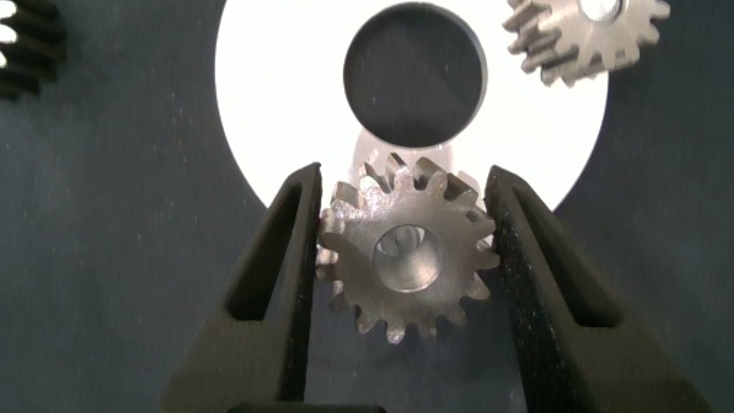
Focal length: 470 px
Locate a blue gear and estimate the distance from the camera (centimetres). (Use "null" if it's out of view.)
null
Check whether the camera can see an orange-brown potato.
no
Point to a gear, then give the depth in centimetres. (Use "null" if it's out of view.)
[406, 250], 11.6 centimetres
